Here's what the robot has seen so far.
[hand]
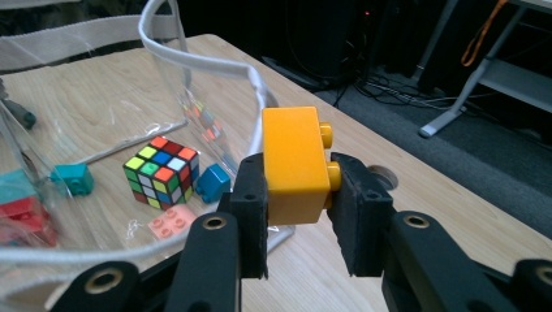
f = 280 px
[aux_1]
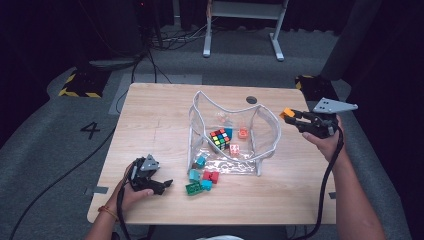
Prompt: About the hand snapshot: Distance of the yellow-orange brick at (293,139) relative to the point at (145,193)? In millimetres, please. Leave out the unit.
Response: 268

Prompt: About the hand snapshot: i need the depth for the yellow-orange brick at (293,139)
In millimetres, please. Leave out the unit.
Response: 93

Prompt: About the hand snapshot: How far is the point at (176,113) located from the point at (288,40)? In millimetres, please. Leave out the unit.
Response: 1410

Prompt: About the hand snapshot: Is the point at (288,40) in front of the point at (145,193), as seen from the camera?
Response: No.

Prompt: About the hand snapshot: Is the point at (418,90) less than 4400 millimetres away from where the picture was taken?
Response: Yes.

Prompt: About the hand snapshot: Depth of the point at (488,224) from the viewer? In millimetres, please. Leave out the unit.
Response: 368

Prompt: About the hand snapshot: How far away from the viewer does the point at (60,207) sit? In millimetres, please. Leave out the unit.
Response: 314

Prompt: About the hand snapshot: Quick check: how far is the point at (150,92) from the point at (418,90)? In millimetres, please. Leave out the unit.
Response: 1982

